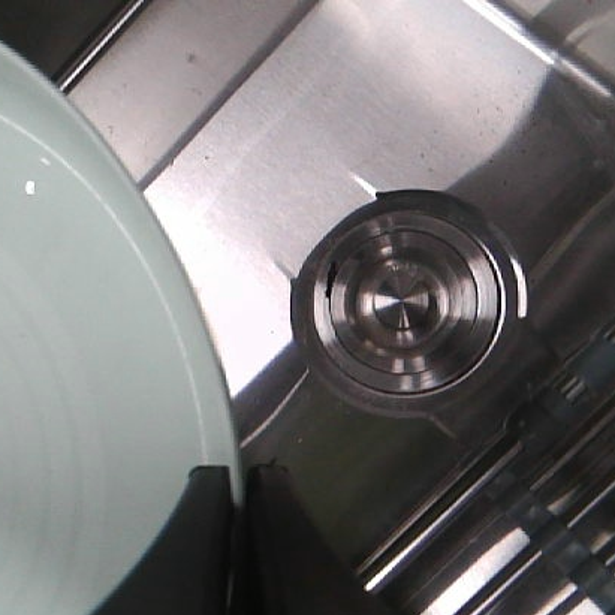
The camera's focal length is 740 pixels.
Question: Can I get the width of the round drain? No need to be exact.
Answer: Roughly 13 cm.

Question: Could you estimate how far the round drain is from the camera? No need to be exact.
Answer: I'd estimate 45 cm.

